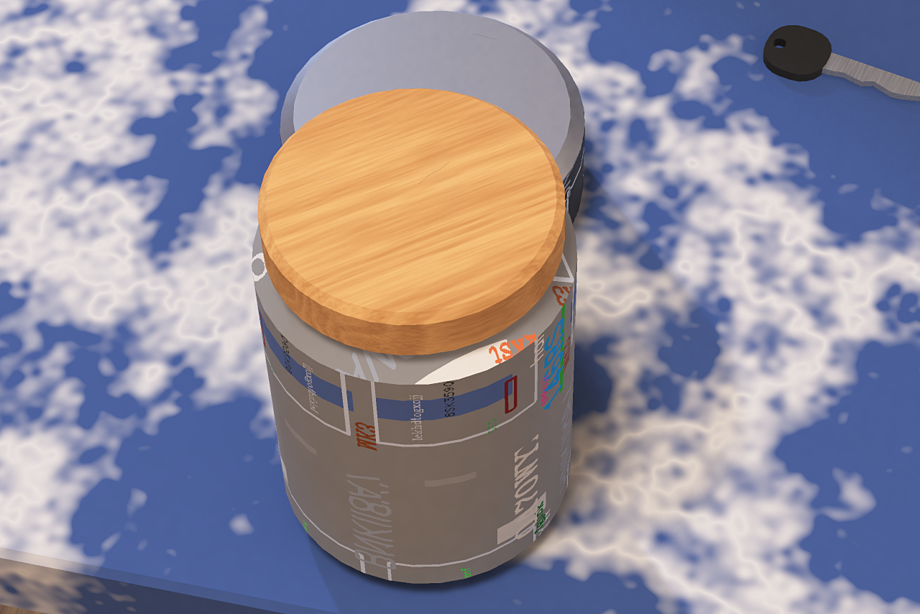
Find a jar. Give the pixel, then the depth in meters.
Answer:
[418,331], 0.493 meters

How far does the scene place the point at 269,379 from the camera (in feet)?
1.796

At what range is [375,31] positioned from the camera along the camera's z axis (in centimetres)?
64.9

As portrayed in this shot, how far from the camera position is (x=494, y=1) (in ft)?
2.309

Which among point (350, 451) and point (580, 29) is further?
point (580, 29)

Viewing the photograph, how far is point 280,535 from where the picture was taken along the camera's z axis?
588 mm

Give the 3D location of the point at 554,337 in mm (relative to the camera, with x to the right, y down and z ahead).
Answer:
(22, 7, 519)

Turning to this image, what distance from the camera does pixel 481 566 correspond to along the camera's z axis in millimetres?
571

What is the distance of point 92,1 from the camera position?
2.321 feet

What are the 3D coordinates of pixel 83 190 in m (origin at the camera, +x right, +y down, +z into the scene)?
(-0.109, -0.034, 0.661)

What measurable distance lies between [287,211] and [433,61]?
0.475ft

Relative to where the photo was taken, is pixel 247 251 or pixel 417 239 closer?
pixel 417 239

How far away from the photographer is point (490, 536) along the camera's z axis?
56.1cm

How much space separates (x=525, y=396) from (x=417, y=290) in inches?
1.79

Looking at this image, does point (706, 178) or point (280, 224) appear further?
point (706, 178)

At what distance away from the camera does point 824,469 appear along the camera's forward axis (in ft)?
1.960

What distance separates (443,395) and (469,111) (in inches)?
2.65

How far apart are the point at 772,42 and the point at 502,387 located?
0.216 metres
